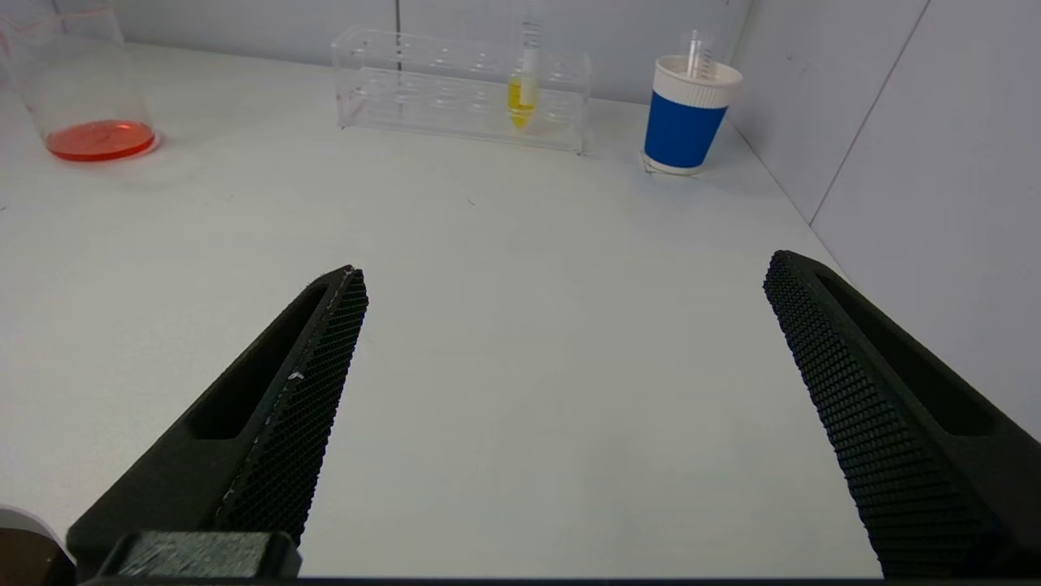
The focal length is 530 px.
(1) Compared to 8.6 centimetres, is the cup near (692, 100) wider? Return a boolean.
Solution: False
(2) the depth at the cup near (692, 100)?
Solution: Around 45.6 centimetres
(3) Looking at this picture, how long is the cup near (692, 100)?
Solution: Around 9.0 centimetres
